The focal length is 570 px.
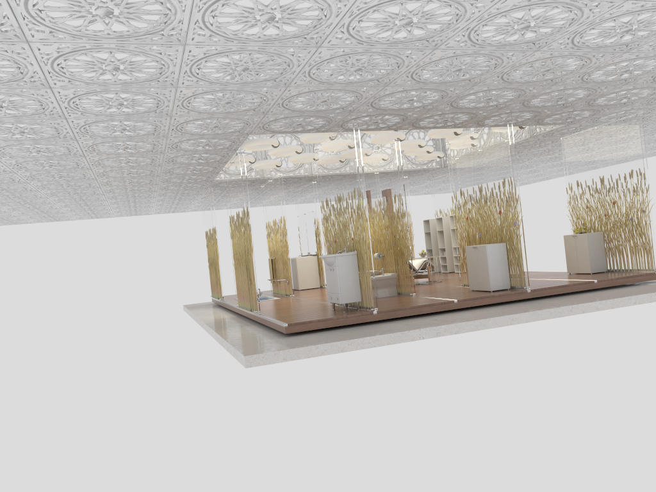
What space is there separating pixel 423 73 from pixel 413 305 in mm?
3130

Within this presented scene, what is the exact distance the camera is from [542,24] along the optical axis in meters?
5.34

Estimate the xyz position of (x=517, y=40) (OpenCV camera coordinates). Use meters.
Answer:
(1.92, -2.07, 5.73)

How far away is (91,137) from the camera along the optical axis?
7.93m

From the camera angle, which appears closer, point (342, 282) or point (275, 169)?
point (342, 282)

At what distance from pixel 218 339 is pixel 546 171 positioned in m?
14.3

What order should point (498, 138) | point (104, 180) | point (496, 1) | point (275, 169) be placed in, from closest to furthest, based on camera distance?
point (496, 1) → point (498, 138) → point (104, 180) → point (275, 169)

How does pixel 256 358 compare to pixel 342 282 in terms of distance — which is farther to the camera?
pixel 342 282

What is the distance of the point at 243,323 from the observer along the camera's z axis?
932 centimetres

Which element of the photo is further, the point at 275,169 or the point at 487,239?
the point at 275,169

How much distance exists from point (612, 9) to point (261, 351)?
16.0ft

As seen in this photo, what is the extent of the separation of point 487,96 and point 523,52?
70.8 inches

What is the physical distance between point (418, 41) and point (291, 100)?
208cm

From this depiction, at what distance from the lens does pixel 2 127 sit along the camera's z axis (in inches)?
275

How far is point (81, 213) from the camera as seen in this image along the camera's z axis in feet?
56.3

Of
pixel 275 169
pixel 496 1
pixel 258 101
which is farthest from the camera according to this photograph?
pixel 275 169

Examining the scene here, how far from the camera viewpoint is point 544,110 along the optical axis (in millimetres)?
9208

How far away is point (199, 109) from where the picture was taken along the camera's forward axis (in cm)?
709

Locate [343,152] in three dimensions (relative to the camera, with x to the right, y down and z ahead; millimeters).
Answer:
(216, -1339, 8161)

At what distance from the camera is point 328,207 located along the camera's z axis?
8.98 metres

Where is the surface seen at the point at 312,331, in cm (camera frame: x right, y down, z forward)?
(-20, 114, 755)

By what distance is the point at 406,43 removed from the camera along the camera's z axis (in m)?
5.50

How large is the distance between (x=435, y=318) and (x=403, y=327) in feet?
2.37
